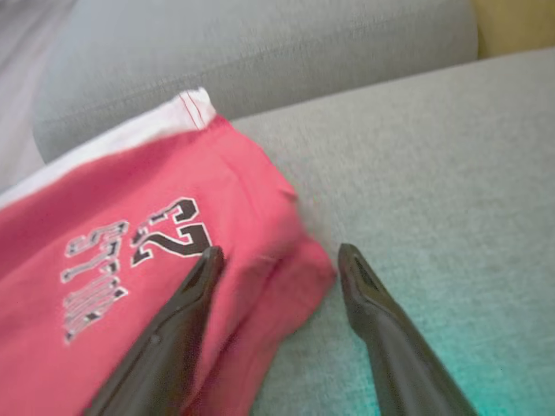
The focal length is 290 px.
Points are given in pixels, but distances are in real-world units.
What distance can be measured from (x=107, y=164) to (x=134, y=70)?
21.2 cm

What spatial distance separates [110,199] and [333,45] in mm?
269

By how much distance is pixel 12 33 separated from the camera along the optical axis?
5.347 feet

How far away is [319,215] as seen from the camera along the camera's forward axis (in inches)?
4.75

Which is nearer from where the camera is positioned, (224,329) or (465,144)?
(224,329)

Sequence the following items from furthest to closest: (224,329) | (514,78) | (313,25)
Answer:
(313,25), (514,78), (224,329)

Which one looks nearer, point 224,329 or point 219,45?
point 224,329

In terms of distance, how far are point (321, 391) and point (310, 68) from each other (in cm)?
30.4

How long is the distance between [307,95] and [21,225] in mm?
272

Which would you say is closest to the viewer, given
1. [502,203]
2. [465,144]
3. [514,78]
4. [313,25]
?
[502,203]

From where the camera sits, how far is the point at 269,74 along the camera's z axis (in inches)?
12.13

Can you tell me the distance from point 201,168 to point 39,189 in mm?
77

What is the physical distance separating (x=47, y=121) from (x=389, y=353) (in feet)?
1.321

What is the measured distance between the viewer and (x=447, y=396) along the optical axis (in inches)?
2.02

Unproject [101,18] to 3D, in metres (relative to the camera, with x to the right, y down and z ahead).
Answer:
(-0.222, -0.239, 0.367)

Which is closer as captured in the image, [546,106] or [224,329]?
[224,329]

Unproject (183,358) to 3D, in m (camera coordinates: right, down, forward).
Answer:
(-0.024, 0.039, 0.070)

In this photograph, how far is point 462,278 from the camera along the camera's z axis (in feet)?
0.316

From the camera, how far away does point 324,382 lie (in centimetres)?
8.5

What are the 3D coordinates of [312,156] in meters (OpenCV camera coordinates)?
(0.017, -0.025, 0.144)

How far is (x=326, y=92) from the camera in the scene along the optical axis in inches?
12.47

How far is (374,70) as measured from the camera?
12.49 inches

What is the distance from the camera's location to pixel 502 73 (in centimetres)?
16.4
